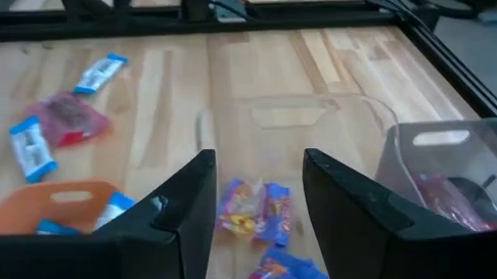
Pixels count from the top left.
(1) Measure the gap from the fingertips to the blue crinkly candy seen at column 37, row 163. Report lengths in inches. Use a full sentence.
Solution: Right now, the blue crinkly candy seen at column 37, row 163 is 13.0 in from the gripper tips.
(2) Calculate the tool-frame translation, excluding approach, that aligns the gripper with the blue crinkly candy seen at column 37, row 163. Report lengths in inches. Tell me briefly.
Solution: You'd move 8.8 in to the left and 4.7 in down.
